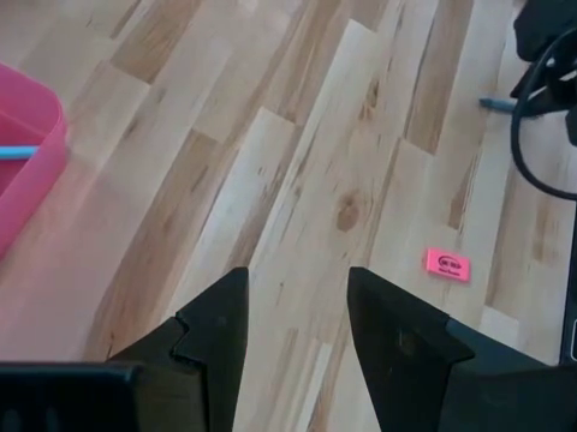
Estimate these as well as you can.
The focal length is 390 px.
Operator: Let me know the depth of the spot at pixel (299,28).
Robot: The depth is 0.383 meters.
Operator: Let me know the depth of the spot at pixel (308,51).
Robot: The depth is 0.380 meters.
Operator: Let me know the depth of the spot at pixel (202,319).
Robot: The depth is 0.072 meters.
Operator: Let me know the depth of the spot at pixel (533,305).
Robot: The depth is 0.391 meters.
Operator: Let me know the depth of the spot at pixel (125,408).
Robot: The depth is 0.035 meters.
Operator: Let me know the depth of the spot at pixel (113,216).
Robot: The depth is 0.284 meters.
